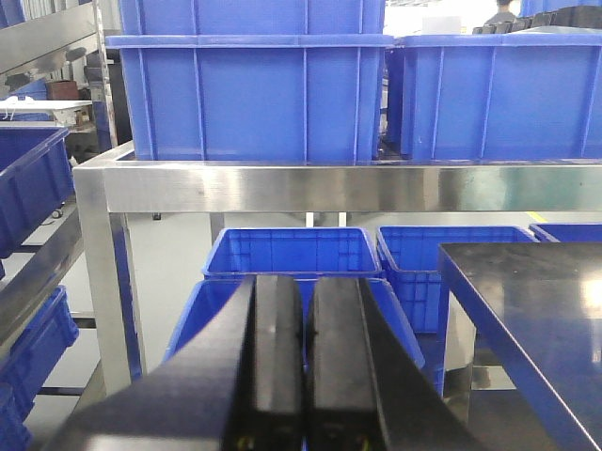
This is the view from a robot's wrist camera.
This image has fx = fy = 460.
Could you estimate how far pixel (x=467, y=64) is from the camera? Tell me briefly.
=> It's roughly 58.5 centimeters from the lens.
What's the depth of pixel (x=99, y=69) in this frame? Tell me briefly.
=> That's 109.7 centimeters.
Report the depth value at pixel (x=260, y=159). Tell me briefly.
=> About 61.4 centimeters from the camera.
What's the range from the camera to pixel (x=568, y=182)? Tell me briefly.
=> 56.8 centimeters, roughly.
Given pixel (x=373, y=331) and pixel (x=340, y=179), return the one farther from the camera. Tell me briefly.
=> Pixel (x=340, y=179) is further away.
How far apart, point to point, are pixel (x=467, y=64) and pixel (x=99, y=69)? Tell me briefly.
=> That's roughly 85.4 centimeters.
